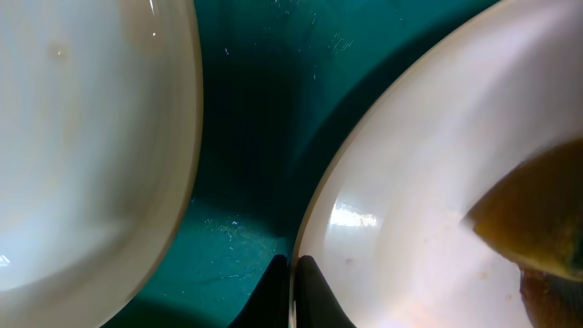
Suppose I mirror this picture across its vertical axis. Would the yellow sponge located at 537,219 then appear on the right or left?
left
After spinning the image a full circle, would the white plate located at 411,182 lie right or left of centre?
right
